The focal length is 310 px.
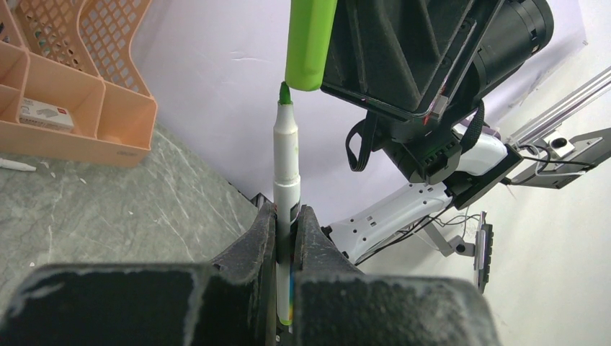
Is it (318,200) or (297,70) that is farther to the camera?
(318,200)

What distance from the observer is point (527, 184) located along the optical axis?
2.225 ft

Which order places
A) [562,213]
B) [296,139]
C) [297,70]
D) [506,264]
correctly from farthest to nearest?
[506,264]
[562,213]
[296,139]
[297,70]

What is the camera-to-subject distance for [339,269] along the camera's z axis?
74 mm

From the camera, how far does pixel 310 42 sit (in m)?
0.08

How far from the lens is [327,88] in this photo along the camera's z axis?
0.15m

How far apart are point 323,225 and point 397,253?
17.44 inches

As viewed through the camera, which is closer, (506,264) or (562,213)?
(562,213)

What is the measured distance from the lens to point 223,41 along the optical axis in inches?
24.08

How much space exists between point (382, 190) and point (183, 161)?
478mm

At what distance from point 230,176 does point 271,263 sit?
68.4cm

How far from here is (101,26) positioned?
522 millimetres

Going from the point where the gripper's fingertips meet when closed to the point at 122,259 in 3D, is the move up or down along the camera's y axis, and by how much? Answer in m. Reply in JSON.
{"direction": "down", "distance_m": 0.079}

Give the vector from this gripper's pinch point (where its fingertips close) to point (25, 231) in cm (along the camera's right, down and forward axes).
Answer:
(-25.8, 3.6, 14.2)

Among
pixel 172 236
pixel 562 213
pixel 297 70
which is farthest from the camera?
pixel 562 213

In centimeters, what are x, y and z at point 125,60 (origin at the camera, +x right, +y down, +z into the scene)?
(-28.8, -18.4, 49.3)

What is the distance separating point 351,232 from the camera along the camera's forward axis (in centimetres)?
47.1

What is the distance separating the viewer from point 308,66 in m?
0.08

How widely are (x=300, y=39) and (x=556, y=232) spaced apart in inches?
57.28

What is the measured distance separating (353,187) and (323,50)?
2.336 ft

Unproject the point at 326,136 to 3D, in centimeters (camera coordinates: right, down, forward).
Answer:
(4.9, -8.8, 71.4)

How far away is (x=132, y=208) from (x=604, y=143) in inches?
34.47

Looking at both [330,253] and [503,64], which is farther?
[503,64]

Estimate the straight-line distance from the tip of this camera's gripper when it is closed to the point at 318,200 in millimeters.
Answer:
645

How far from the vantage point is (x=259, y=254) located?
86 millimetres

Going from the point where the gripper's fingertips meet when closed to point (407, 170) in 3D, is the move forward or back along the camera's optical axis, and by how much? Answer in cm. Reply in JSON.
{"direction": "forward", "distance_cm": 13.0}

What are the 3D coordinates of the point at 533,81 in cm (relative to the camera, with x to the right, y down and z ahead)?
(58.8, -23.9, 79.1)
